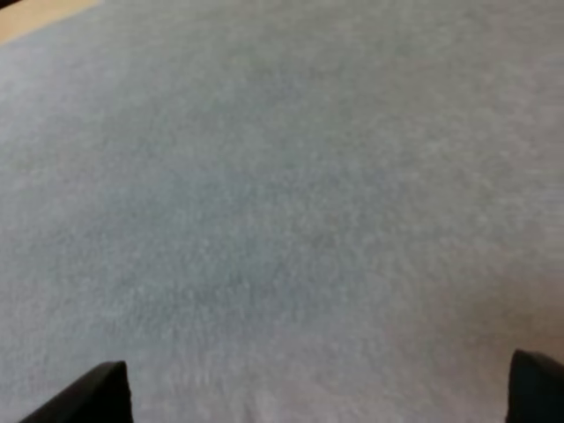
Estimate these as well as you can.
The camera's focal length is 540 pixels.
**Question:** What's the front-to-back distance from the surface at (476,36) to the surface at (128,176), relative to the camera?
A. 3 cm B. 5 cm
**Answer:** B.

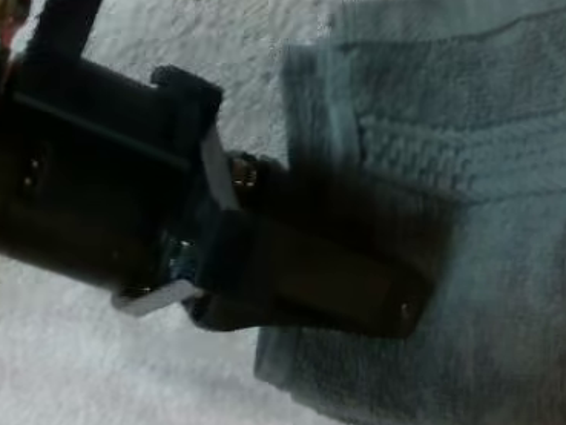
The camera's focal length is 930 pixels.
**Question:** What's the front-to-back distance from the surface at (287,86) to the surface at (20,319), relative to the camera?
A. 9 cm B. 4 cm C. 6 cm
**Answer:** C.

